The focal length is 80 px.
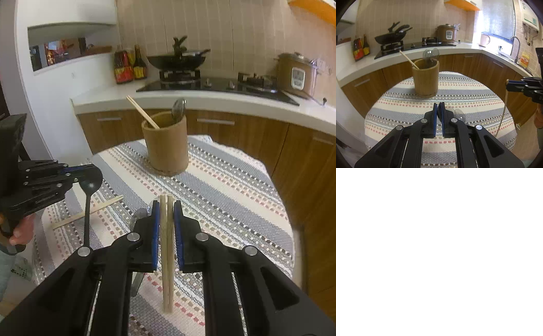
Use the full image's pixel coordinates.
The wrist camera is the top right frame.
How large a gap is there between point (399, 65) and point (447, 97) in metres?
0.366

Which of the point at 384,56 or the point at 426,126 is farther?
the point at 384,56

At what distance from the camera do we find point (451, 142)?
0.181 metres

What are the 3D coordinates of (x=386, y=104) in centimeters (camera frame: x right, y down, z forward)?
(-21.0, 7.4, 26.0)

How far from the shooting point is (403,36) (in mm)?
563

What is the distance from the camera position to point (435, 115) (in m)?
0.091

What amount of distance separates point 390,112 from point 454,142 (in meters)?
0.236

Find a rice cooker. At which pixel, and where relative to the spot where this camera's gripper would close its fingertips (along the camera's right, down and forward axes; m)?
(447, 33), offset (0.101, -0.683, 0.710)

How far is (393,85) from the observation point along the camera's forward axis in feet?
1.656

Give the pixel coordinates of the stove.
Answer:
(408,46)

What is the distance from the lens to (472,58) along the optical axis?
83.7 centimetres

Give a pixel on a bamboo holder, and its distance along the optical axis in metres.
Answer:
(426, 79), 0.249 metres

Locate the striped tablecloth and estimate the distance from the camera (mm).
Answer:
(400, 110), 251 mm

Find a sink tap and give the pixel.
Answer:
(519, 46)

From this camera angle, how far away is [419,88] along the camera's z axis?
0.913 ft

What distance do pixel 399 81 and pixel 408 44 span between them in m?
0.498

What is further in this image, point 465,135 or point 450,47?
point 450,47

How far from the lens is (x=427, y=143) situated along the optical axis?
6.90 inches

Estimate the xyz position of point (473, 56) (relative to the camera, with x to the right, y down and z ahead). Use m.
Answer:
(0.407, -0.342, 0.832)

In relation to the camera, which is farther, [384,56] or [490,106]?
[384,56]

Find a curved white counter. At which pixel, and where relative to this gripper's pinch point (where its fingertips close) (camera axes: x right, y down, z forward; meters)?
(459, 49), offset (0.175, -0.353, 0.514)

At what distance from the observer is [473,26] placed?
1035 mm

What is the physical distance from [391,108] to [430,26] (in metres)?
1.128
